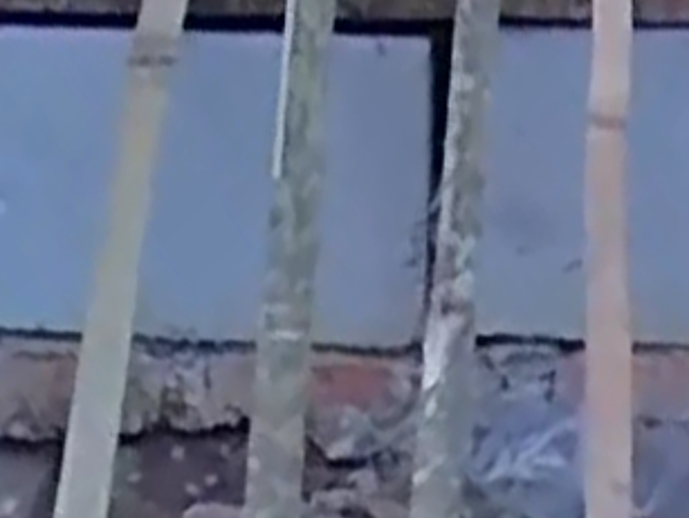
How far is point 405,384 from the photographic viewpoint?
44.72 inches

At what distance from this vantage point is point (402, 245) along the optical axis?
3.657ft

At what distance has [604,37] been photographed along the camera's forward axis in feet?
3.109

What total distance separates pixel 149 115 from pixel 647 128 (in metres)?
0.300

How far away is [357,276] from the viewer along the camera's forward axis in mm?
1093

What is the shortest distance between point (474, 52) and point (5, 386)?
41.3 cm

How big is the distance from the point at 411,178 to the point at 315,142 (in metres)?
0.164

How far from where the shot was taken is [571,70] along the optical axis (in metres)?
1.034

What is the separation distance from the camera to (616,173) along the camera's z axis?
91.7 centimetres

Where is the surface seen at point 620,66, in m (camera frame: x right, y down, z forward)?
(0.149, -0.104, 0.940)

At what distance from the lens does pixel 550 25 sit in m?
1.018

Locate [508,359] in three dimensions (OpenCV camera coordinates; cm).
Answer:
(10.4, 6.4, 110.2)

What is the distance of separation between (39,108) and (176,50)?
202 mm

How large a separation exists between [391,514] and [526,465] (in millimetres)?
88

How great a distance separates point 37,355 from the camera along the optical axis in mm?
1168

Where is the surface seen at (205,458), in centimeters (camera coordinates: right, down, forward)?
(-9.2, 13.2, 115.0)

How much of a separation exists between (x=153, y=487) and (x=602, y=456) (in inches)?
15.44

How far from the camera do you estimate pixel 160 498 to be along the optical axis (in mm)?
1144
